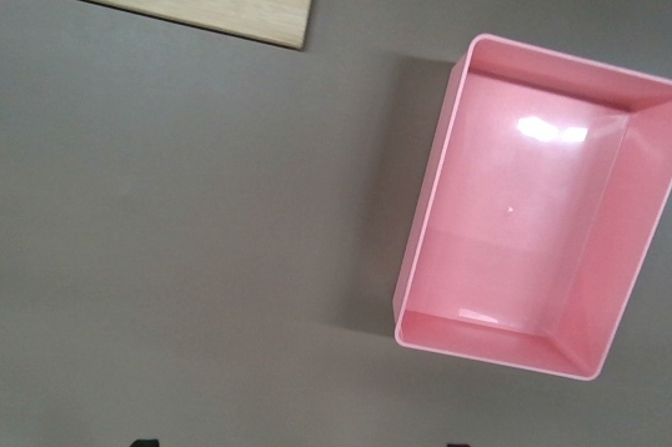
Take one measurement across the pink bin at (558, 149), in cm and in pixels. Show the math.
Real size ≈ 32.4 cm
Edge pixels: (507, 364), (584, 60)
Size in pixels = √((584 - 507)² + (364 - 60)²) = 314 px
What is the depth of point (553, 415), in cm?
66.9
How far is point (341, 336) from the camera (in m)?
0.632
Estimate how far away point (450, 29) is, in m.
0.537
